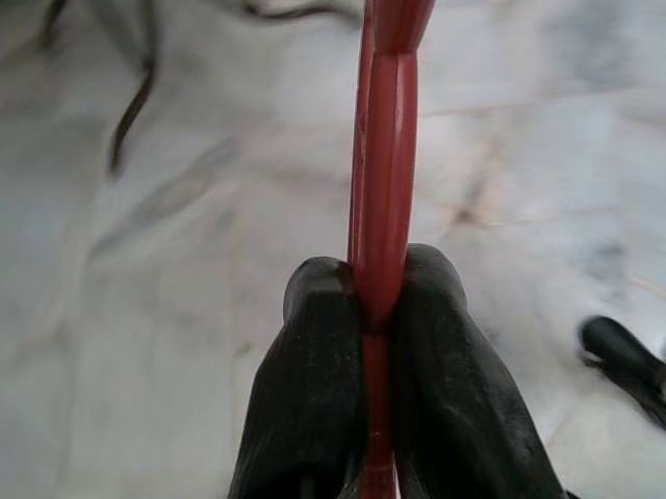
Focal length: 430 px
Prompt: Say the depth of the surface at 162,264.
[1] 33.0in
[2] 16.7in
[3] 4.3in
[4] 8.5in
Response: 1

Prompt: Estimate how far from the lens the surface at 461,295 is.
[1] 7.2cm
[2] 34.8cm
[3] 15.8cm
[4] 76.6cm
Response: 1

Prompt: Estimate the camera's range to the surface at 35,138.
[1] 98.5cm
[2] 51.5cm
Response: 1

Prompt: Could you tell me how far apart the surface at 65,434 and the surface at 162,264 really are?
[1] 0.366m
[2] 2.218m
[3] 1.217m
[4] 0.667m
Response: 1

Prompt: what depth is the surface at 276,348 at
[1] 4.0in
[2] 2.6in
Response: 2

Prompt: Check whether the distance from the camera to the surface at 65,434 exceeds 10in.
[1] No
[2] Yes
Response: 2

